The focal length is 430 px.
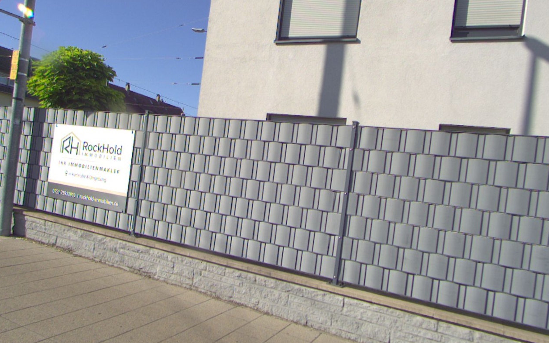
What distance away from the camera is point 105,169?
535cm

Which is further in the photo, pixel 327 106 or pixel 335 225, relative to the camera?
pixel 327 106

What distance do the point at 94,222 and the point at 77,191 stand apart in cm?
49

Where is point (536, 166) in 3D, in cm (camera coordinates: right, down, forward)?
(200, -4, 354)

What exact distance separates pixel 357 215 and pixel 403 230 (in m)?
0.42

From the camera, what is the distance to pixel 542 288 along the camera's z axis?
137 inches

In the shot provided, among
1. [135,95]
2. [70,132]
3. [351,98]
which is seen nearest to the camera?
[70,132]

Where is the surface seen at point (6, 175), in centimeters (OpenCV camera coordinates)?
(-380, 5, 576)

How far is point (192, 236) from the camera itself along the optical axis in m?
4.73

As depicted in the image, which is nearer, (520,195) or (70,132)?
(520,195)

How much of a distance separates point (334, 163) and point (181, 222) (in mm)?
1860

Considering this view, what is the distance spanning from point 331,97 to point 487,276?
606 cm

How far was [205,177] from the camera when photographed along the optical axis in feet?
15.5

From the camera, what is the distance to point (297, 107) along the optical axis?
31.0ft

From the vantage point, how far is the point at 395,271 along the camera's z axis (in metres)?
3.84

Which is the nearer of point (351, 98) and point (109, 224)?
point (109, 224)

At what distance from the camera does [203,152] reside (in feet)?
15.6

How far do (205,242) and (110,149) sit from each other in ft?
5.82

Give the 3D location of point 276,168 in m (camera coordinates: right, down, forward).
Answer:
(0.01, -0.03, 4.39)

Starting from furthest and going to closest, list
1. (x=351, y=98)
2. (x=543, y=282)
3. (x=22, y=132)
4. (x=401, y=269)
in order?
(x=351, y=98)
(x=22, y=132)
(x=401, y=269)
(x=543, y=282)

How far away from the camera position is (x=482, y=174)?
12.1 ft

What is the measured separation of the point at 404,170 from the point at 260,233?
1.50 m

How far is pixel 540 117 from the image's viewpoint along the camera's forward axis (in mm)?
7985
